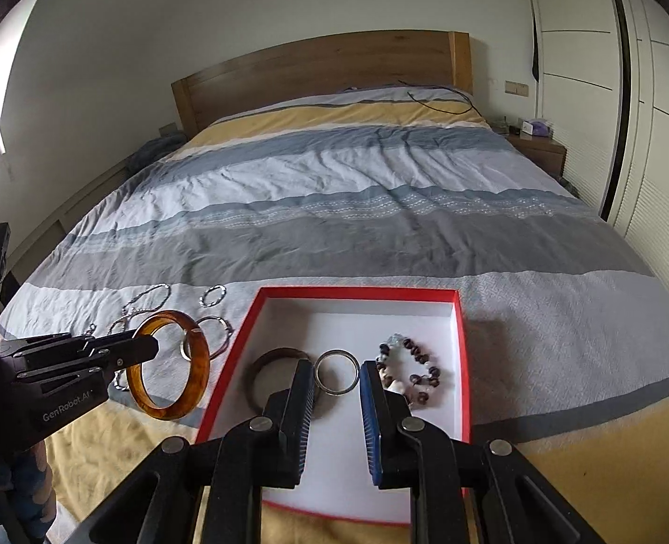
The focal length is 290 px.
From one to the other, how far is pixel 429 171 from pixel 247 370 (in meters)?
0.56

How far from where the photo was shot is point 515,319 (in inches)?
10.26

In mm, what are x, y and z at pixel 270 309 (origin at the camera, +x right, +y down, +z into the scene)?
(-70, 41, 314)

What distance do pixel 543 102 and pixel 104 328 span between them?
222.3cm

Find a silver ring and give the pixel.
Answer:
(336, 372)

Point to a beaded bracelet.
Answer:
[408, 369]

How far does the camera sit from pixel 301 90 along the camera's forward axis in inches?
57.41

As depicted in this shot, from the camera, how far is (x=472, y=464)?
0.06 m

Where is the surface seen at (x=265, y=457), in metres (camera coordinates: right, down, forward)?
(-0.020, 0.051, 0.067)

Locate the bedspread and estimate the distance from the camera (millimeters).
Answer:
[377, 219], 449 millimeters

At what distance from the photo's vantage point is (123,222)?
2.373 feet

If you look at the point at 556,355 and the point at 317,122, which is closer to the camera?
the point at 556,355

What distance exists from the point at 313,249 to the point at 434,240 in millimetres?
170

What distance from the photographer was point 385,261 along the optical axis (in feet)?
1.20

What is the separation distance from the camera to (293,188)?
61.2 cm

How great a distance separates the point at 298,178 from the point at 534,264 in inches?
20.74

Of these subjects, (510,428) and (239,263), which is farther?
(239,263)

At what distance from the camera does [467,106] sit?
42.86 inches

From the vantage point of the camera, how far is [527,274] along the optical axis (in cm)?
30.4

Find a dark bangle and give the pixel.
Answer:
(274, 374)

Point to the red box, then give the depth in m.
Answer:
(459, 352), 0.225 m

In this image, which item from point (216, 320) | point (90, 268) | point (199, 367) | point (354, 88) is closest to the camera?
point (199, 367)
